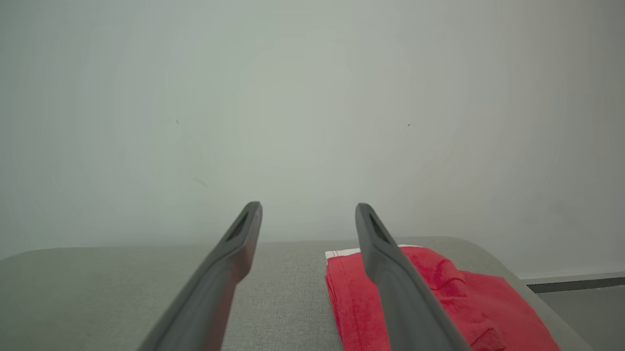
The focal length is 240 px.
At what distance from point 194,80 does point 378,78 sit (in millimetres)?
409

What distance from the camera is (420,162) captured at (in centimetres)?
60.0

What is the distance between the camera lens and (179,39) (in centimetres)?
49.6

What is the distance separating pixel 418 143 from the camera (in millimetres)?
585

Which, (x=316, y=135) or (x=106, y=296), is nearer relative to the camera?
(x=106, y=296)

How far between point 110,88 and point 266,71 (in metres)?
0.373

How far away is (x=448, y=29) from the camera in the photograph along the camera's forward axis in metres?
0.499

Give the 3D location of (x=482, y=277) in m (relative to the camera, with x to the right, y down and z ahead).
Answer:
(0.238, 0.138, 0.332)

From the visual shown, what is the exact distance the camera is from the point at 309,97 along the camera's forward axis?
548 mm

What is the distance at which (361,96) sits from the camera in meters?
0.545

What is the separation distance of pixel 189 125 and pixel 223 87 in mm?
129

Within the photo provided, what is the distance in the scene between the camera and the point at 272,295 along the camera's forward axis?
334 millimetres

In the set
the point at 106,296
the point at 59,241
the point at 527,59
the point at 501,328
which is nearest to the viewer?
the point at 501,328

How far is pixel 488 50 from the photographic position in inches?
20.20

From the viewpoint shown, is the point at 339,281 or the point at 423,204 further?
the point at 423,204

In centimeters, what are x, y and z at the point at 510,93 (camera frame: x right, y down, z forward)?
(45.8, -19.9, 54.5)

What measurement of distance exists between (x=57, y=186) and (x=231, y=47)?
0.648 meters

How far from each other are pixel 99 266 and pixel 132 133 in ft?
1.041

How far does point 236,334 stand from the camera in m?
0.280

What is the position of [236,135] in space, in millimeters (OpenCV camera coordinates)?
(-185, -104, 585)

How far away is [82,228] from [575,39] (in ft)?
4.511

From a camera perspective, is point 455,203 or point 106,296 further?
point 455,203

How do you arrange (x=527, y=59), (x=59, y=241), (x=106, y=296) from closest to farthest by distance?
(x=106, y=296)
(x=527, y=59)
(x=59, y=241)
